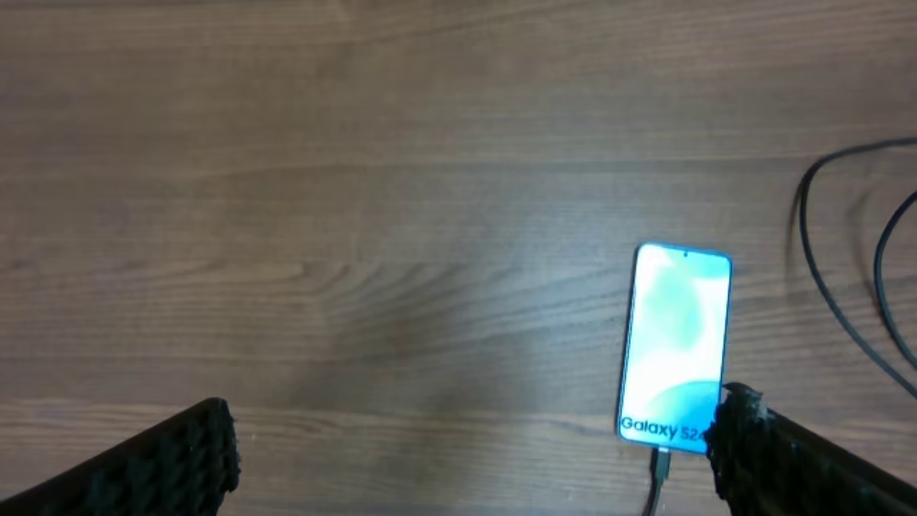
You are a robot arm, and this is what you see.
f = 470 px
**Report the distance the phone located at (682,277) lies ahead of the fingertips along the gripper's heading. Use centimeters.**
26.0 cm

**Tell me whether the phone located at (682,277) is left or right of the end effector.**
Right

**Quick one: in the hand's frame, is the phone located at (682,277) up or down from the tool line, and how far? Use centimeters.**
Down: 10.6 cm

